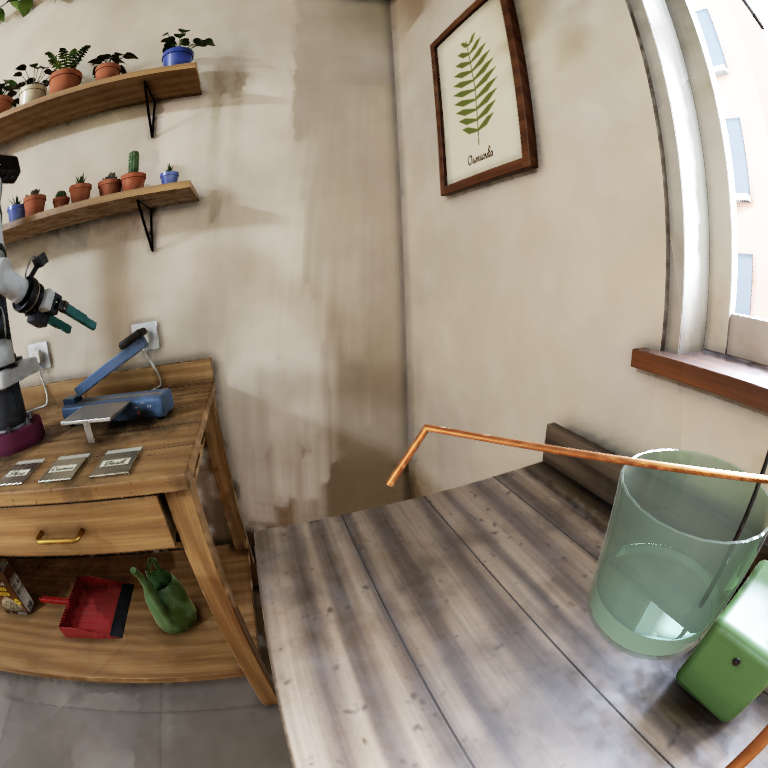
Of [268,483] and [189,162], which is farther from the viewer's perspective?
[268,483]

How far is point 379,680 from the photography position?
25.8cm

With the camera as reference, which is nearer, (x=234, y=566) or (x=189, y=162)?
(x=189, y=162)

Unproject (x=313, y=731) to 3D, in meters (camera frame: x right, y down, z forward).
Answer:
(-0.055, 0.272, 0.207)

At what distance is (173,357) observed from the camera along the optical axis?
102.8cm

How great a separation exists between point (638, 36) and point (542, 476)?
2.312 ft

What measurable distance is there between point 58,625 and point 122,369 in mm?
871

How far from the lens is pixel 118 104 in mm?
719

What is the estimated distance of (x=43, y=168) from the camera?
2.309 feet

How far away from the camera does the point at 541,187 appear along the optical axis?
56.9cm

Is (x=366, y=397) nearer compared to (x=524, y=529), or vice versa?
(x=524, y=529)

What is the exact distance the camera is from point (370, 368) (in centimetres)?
125.4

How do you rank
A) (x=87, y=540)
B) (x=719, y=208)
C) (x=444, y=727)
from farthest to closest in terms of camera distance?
(x=87, y=540)
(x=719, y=208)
(x=444, y=727)

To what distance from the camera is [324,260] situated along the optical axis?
1110 mm

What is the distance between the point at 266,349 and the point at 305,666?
0.967 meters

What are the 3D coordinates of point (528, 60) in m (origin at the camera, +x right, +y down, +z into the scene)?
(0.267, -0.598, 0.489)

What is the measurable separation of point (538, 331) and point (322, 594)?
21.96 inches

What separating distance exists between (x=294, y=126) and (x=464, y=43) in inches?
22.55

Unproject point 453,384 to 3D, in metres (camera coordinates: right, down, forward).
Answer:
(0.184, 0.001, 0.998)

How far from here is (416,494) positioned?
4.483 feet

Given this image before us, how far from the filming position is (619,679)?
8.51 inches

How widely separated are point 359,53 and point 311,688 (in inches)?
60.33

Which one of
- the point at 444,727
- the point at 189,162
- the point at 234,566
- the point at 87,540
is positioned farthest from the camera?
the point at 234,566
